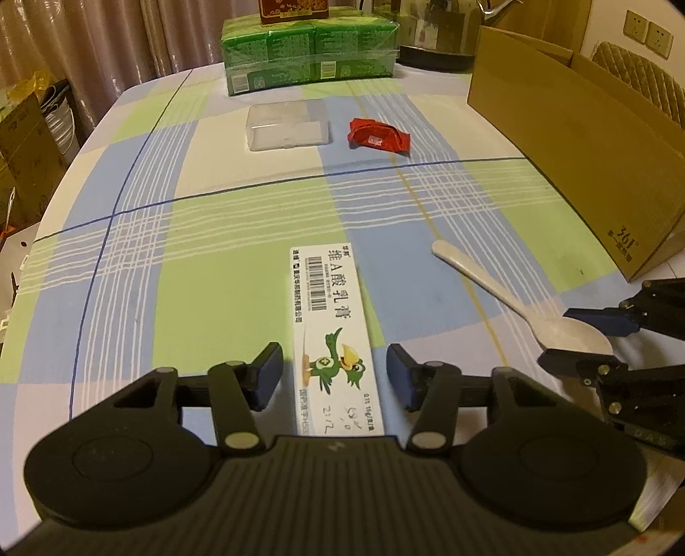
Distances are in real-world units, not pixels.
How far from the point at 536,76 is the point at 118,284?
45.5 cm

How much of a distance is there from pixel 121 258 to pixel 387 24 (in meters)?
0.470

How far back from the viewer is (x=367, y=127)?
29.7 cm

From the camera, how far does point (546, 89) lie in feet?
0.802

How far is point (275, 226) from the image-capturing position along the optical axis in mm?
246

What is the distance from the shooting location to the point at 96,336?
184mm

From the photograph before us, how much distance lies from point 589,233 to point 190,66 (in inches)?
60.10

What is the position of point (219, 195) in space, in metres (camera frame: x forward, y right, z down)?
(0.271, -0.107, -0.071)

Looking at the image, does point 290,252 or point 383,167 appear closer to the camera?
point 290,252

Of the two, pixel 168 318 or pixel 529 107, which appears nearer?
pixel 168 318

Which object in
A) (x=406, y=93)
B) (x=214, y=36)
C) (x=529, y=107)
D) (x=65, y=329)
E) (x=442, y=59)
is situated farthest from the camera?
(x=214, y=36)

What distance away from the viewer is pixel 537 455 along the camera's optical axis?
4.8 cm

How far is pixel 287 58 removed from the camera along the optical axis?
1.237 feet

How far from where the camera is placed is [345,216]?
0.830 ft

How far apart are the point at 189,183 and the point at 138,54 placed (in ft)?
4.147

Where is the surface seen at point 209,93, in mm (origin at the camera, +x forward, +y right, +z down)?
(417, -200, -282)

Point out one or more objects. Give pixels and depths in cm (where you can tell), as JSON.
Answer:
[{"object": "white ointment box", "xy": [332, 334], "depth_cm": 18.9}, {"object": "red packet", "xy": [379, 137], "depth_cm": 30.3}, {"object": "cardboard box", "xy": [569, 141], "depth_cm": 24.2}, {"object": "checked cloth", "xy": [213, 265], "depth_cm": 22.3}, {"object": "clear lid", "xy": [289, 125]}]

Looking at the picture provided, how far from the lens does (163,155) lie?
0.317 meters
